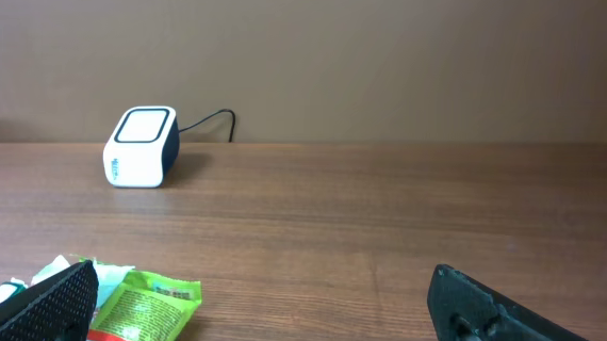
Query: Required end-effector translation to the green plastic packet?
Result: left by 8.8 centimeters, then down by 14.8 centimeters, then forward by 11.9 centimeters
